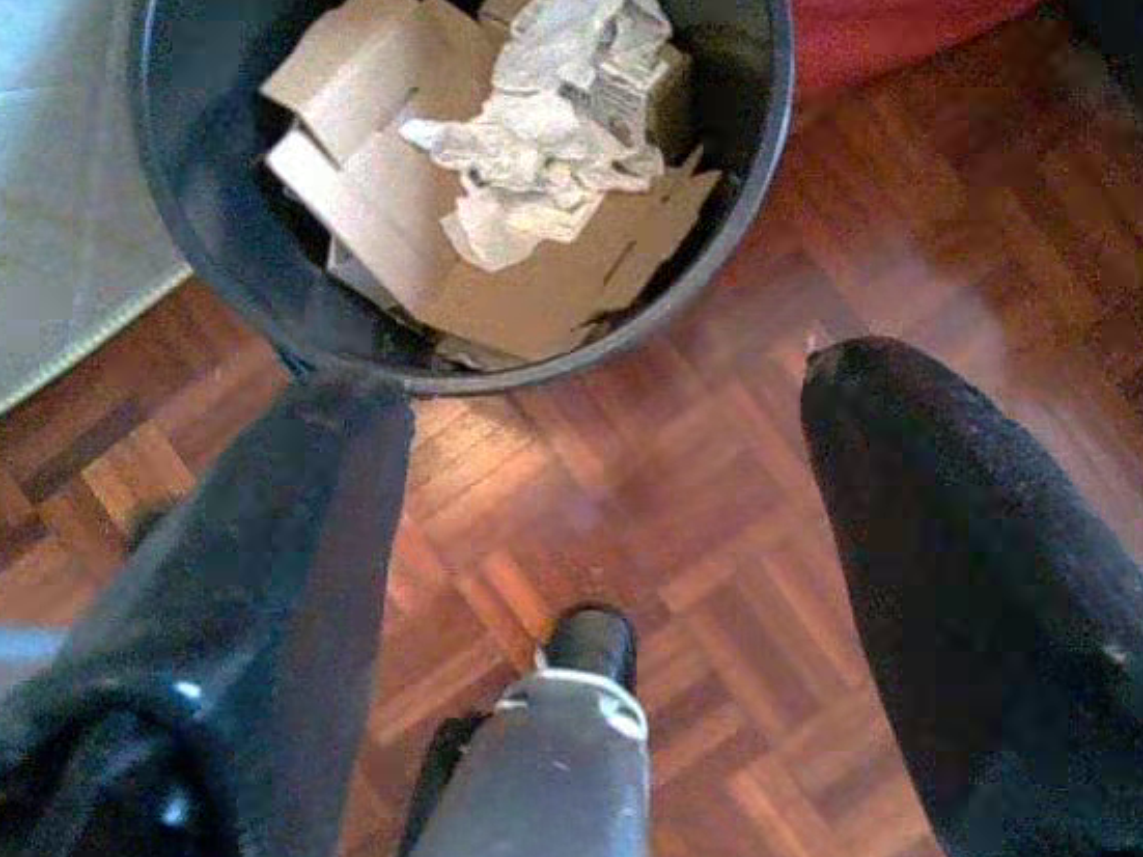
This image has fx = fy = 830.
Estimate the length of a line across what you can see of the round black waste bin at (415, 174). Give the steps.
True size ≈ 27.3 cm
Opposite edges: (148, 174), (772, 174)
Apparent size = 772 - 148 = 624 px
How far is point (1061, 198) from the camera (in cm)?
62.6
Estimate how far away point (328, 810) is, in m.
0.075
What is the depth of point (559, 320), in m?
0.476
